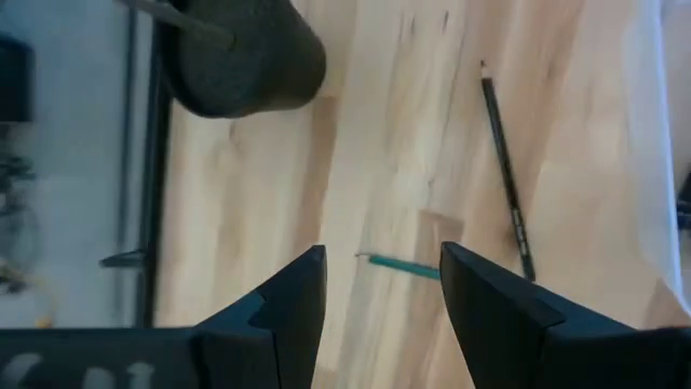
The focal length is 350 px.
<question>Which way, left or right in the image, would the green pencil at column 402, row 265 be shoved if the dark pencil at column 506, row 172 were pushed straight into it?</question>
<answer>Left.</answer>
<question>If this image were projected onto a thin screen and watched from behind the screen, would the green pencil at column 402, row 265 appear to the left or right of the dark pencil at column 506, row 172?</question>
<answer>Right.</answer>
